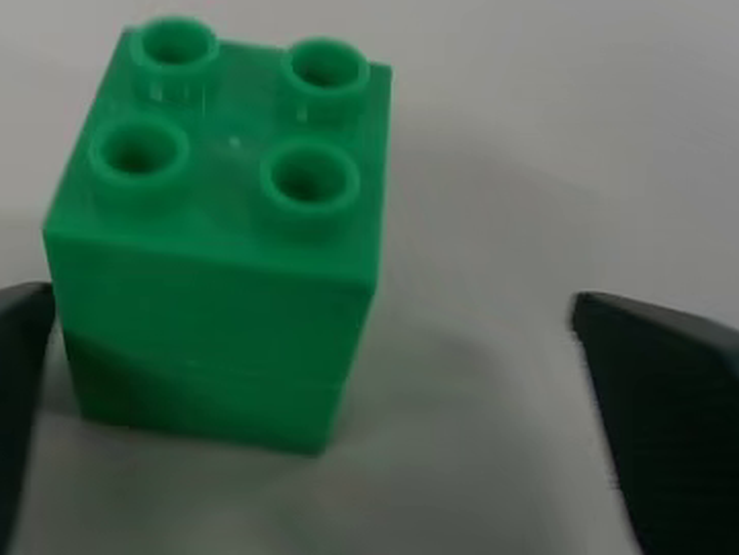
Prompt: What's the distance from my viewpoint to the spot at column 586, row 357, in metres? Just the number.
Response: 0.096

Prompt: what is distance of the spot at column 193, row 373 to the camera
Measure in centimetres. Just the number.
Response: 9.1

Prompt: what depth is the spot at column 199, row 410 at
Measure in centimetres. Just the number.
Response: 9.6

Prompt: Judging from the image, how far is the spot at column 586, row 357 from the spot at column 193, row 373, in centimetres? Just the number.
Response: 4.5

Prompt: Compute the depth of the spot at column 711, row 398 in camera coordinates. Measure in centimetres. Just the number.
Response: 7.8

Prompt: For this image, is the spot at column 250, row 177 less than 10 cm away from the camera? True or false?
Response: True

